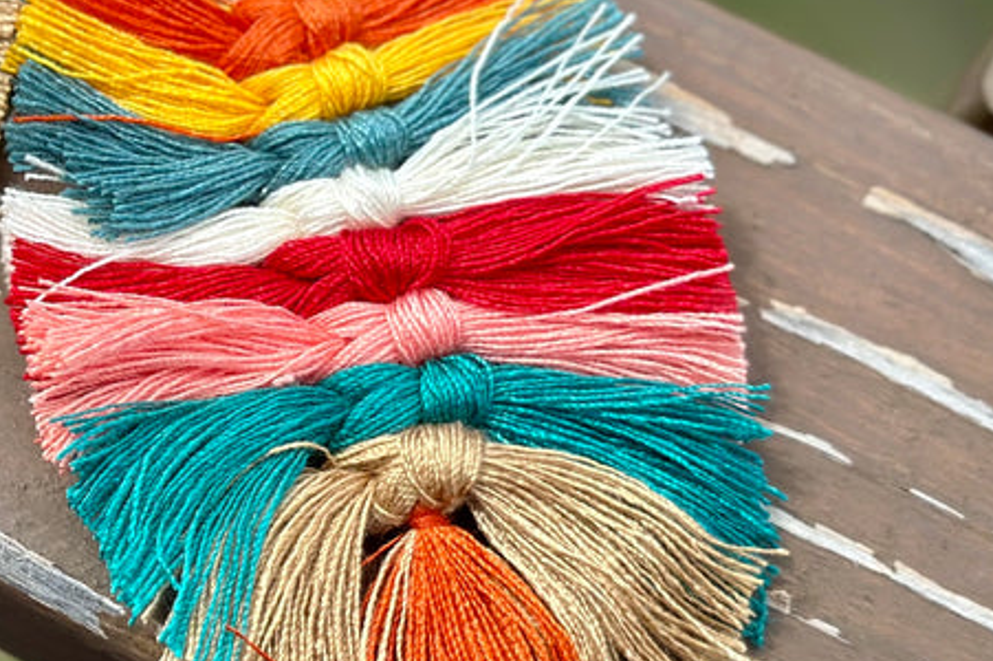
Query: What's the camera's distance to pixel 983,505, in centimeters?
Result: approx. 24 cm
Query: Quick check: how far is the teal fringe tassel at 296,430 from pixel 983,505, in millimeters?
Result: approx. 55 mm
